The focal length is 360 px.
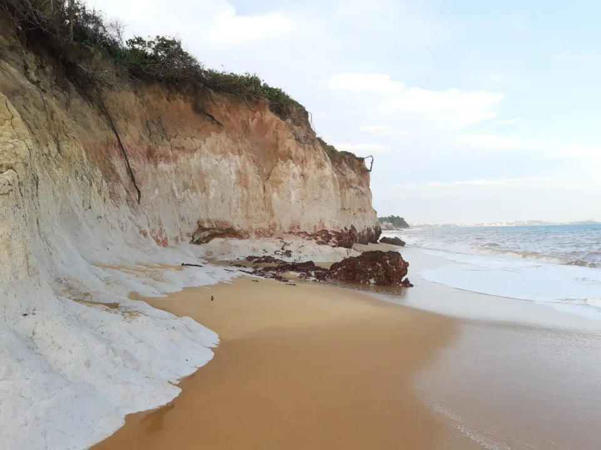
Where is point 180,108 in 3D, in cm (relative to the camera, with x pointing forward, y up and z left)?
(1261, 407, 417)

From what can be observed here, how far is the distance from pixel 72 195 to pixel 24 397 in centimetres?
552

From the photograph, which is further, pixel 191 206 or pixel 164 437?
pixel 191 206

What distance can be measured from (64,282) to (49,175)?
2.74 meters

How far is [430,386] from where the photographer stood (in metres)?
3.44

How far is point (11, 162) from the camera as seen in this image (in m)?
3.16

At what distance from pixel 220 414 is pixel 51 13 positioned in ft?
28.2

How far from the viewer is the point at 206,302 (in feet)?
18.2

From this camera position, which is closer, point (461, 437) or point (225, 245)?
point (461, 437)

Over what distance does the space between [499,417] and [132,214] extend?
29.8 ft

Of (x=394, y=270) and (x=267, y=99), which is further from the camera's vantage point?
(x=267, y=99)

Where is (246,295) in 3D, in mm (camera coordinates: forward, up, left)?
(6441, -1253, 963)

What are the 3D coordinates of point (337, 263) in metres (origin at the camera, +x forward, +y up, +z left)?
(11.01, -1.17, -1.13)

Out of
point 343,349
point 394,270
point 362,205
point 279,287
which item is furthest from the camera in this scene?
point 362,205

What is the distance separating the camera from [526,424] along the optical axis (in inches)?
112

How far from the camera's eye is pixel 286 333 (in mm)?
4629

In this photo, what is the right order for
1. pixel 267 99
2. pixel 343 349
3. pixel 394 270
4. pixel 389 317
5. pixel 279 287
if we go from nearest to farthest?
1. pixel 343 349
2. pixel 389 317
3. pixel 279 287
4. pixel 394 270
5. pixel 267 99

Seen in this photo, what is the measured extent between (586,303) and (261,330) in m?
7.45

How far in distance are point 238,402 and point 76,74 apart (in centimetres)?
981

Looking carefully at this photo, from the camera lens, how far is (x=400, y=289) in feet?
30.3

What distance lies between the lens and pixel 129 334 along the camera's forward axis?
312 centimetres

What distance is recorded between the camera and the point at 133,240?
873 cm

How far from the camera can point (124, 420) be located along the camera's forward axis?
2.36 m
